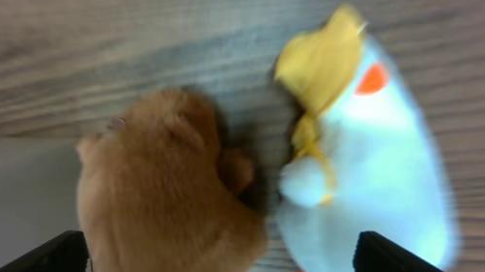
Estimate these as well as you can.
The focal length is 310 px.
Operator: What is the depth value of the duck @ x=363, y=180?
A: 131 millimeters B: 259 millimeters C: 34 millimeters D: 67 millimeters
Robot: A
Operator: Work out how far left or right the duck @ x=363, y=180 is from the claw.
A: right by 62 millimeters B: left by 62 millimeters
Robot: A
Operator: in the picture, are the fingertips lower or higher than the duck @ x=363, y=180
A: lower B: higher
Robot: A
